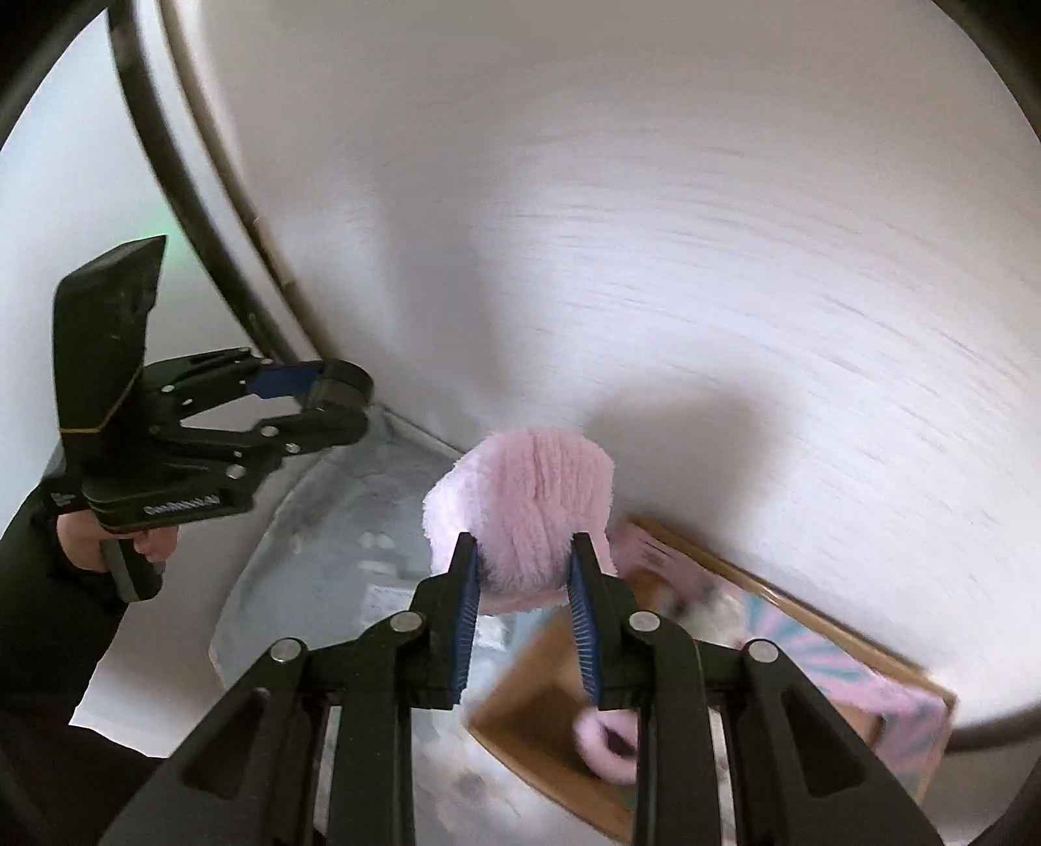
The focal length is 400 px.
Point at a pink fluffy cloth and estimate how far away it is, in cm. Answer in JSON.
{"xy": [522, 492], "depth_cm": 12.6}
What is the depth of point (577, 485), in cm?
13.1
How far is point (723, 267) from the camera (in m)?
0.109
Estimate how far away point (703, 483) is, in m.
0.191
